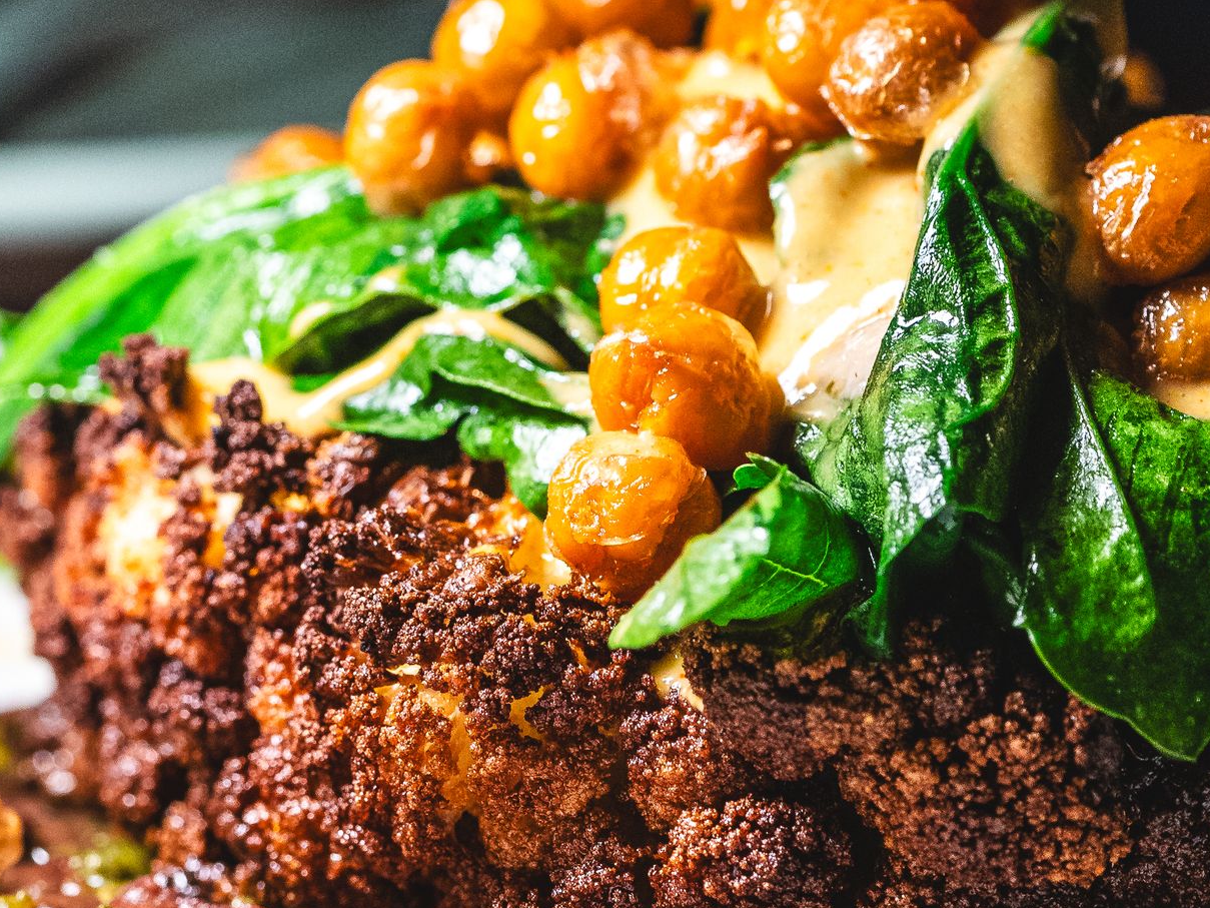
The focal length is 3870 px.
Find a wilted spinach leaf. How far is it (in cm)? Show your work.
Location: (947, 374)
Opposite edges: (872, 645), (977, 119)
Size in pixels = √((977 - 872)² + (645 - 119)²) = 536 px
Actual size ≈ 3.1 cm
Distance from the camera = focal length · actual size / size in pixels = 3870 · 3.1 / 536 = 22.4 cm
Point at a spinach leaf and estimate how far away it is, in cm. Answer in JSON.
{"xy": [218, 304], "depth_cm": 26.6}
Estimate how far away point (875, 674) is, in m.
0.228
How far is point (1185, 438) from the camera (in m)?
0.225
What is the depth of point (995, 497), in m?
0.224
